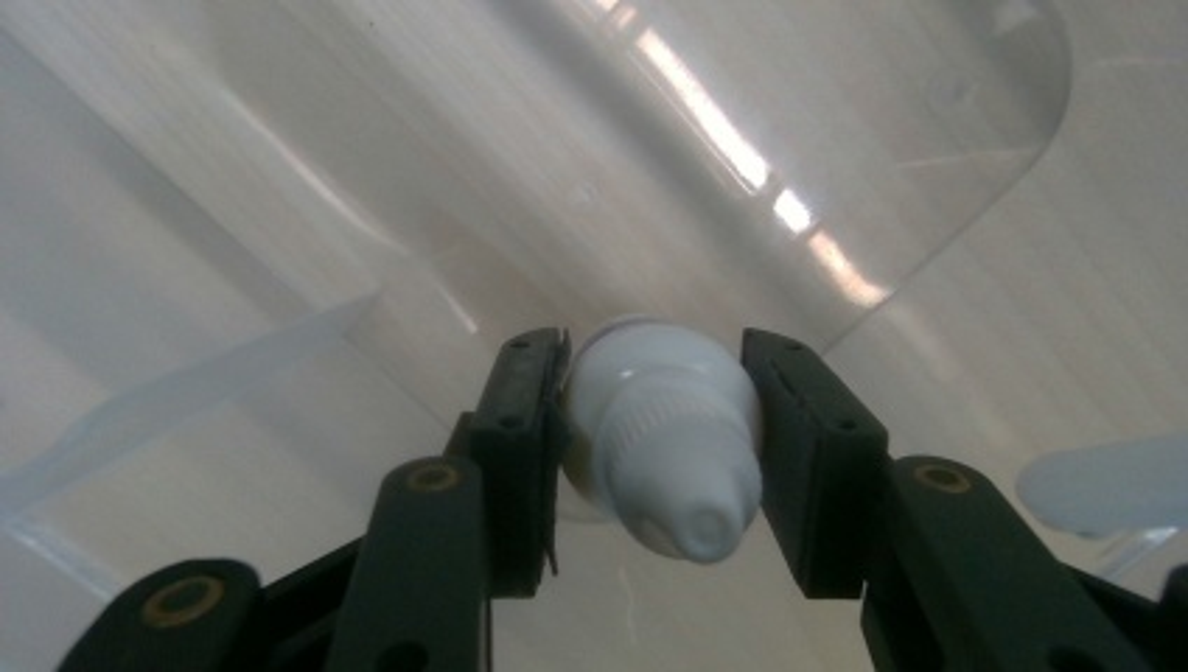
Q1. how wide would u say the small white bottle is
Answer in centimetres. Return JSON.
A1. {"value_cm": 2.5}

